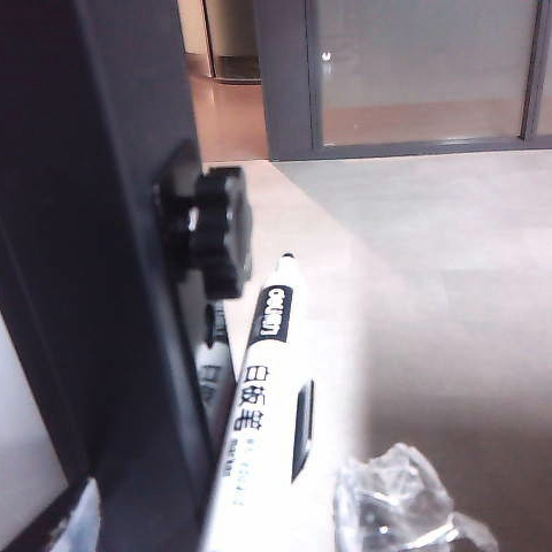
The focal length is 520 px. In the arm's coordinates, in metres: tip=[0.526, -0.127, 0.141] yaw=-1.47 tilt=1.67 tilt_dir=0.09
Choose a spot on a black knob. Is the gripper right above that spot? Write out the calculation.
Black knob: pixel (220, 224)
Where the gripper would land: (222, 492)
Gap right in the picture: about 0.005 m
Gap up in the picture: about 0.008 m
Picture right, in the arm's axes = (cos(yaw), sin(yaw)) = (cos(-1.47), sin(-1.47)) = (0.101, -0.995)
Picture up, in the arm's axes = (-sin(yaw), cos(yaw)) = (0.995, 0.101)
Move = gap right * picture right + gap up * picture up = 0.005 * (0.101, -0.995) + 0.008 * (0.995, 0.101) = (0.008, -0.004) m
Target = tip + move = (0.526, -0.127) + (0.008, -0.004) = (0.534, -0.131) m
Length of the move = sqrt(0.008^2 + (-0.004)^2) = 0.009 m
Lined up (within 0.02 m)? 0.009 < 0.02, so yes
